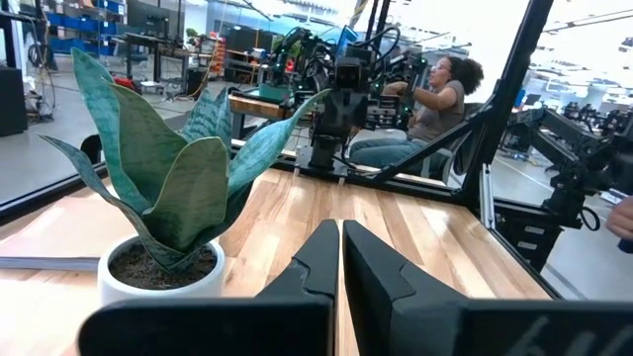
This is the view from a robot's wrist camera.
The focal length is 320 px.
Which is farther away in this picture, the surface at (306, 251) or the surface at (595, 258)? The surface at (595, 258).
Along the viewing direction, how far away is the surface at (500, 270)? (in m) Approximately 0.511 m.
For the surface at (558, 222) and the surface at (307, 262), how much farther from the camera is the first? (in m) Approximately 0.684 m.
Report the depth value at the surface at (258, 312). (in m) Approximately 0.036 m.
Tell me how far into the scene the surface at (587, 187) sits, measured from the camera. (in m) Approximately 0.725 m.
